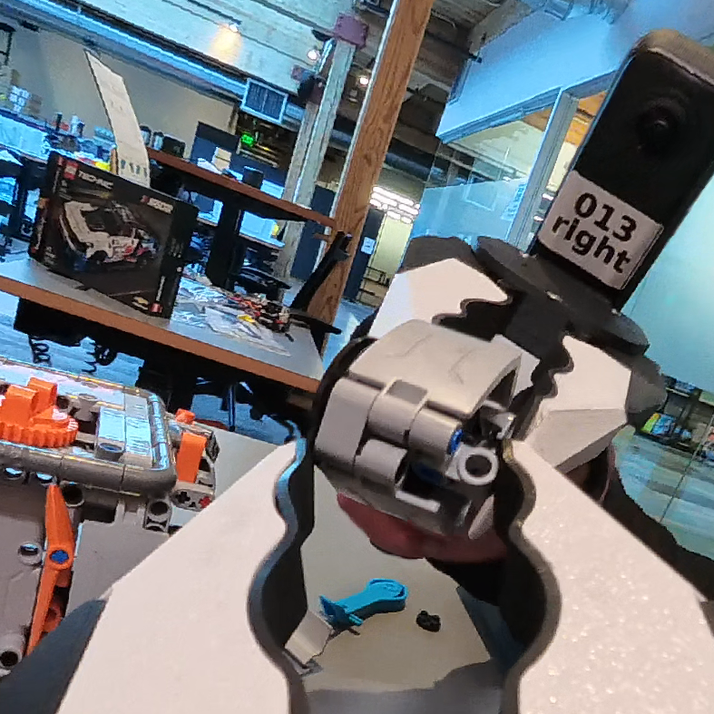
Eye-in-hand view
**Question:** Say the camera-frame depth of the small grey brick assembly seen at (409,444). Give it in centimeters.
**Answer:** 13.0 centimeters.

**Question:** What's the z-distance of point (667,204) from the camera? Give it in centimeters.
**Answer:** 26.4 centimeters.

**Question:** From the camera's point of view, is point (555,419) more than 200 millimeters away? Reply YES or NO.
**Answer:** NO.

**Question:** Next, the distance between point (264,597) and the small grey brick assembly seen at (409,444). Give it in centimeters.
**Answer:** 4.7 centimeters.

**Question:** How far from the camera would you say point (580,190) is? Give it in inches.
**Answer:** 10.9 inches.

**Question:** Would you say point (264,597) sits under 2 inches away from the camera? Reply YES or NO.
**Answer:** NO.

